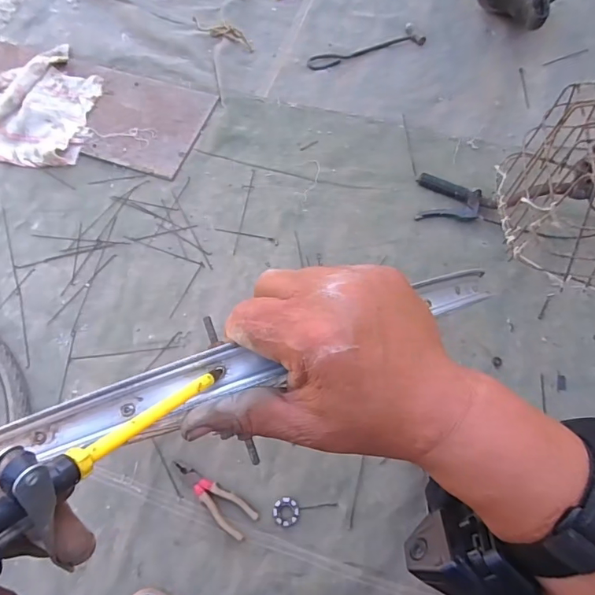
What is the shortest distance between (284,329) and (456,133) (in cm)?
97.2

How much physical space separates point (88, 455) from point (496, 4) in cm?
131.0

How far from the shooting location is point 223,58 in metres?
1.107

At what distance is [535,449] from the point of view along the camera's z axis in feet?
0.678

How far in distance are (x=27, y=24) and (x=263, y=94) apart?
0.694m

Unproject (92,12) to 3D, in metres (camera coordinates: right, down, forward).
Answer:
(-0.551, -0.765, 1.185)

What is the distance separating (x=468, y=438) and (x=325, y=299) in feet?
0.303

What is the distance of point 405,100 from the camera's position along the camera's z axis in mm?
1040

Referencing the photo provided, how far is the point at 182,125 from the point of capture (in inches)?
40.36

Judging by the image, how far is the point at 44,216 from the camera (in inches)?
37.77

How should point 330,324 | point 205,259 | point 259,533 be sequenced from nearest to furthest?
1. point 330,324
2. point 259,533
3. point 205,259

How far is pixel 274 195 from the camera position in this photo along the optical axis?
0.957m

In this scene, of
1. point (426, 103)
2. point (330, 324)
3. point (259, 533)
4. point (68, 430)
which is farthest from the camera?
point (426, 103)

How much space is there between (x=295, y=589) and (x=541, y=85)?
1.163 m

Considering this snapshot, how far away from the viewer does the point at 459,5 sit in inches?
45.29

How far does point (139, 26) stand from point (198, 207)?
582 mm

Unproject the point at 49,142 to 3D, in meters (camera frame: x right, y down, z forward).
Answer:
(-0.562, -0.353, 1.001)

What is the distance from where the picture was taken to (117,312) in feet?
2.842

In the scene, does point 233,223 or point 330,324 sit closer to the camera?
point 330,324

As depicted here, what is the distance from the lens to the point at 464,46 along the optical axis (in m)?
1.091

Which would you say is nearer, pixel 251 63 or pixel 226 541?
pixel 226 541

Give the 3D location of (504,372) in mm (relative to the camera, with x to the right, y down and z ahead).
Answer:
(376, 136, 799)

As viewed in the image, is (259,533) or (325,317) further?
(259,533)
